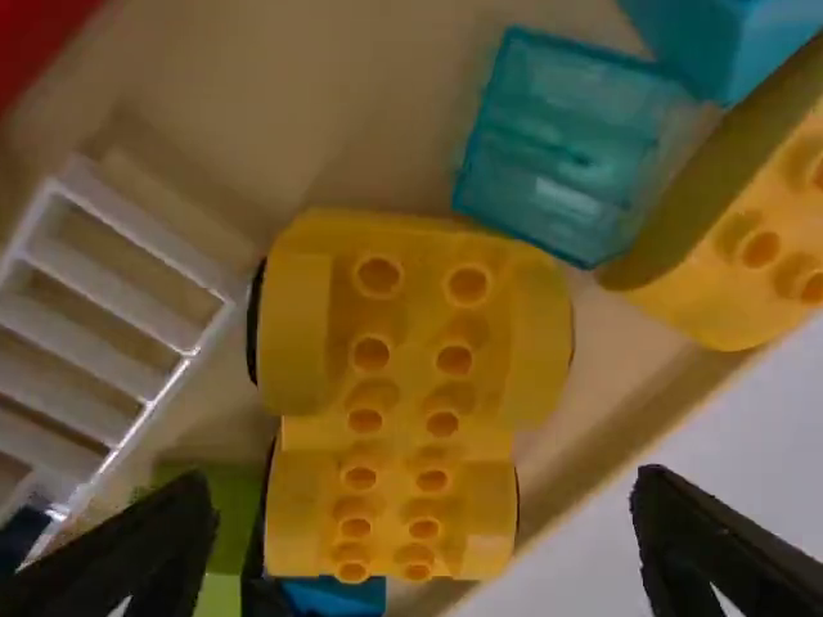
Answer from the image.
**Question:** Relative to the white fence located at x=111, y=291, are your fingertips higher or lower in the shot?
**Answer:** lower

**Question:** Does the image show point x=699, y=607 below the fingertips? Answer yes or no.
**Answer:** yes

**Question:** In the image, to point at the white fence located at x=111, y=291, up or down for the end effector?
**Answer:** up

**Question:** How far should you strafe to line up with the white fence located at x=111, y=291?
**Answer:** 6.4cm to the left

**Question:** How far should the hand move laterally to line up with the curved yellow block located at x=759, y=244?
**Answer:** 6.4cm to the right

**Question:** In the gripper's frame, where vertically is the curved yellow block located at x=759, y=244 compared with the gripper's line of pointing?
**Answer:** 4.3cm up

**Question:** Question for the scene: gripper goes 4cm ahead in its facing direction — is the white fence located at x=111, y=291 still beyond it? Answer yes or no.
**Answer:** no

